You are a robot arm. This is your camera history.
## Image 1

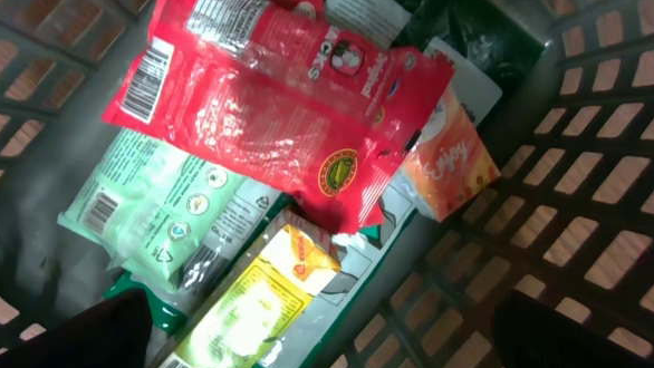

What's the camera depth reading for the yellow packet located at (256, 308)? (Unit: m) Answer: 0.184
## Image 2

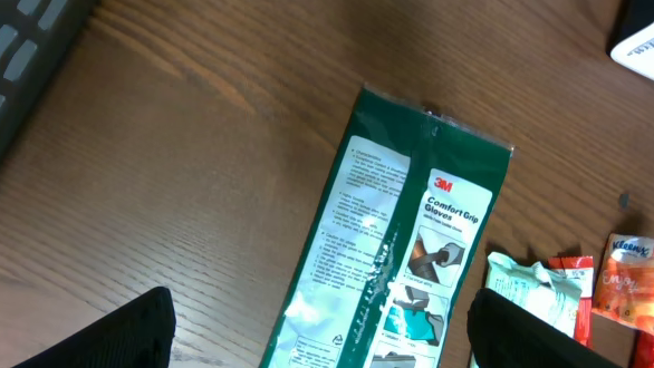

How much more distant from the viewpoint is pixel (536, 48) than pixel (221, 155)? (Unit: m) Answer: 0.053
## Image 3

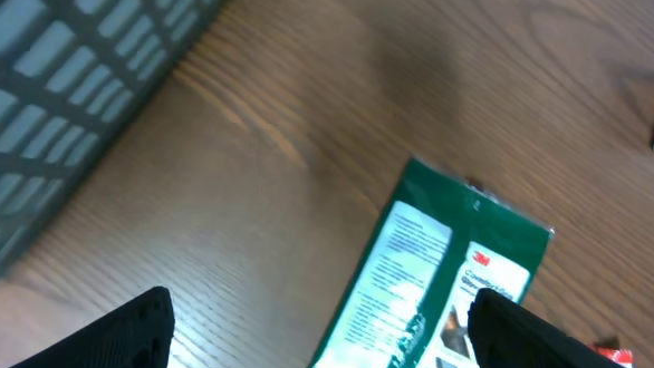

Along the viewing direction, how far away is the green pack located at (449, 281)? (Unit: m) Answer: 0.292
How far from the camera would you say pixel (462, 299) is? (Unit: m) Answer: 0.291
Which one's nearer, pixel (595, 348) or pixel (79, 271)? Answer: pixel (79, 271)
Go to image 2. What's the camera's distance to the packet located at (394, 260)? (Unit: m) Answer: 0.283
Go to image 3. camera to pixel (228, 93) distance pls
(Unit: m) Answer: 0.299
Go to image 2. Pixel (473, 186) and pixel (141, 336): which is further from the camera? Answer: pixel (473, 186)
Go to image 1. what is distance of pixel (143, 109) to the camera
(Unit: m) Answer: 0.191
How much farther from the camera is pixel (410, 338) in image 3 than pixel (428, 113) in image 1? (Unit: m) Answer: 0.083
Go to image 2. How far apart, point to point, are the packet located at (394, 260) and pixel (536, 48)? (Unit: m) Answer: 0.234
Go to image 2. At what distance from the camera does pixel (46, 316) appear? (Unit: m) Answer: 0.253
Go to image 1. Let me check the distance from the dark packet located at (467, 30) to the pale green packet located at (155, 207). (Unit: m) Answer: 0.225
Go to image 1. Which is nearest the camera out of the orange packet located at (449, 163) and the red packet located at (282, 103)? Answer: red packet
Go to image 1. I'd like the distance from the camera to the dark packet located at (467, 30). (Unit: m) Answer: 0.236
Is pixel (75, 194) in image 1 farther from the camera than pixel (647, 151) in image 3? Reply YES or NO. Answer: NO
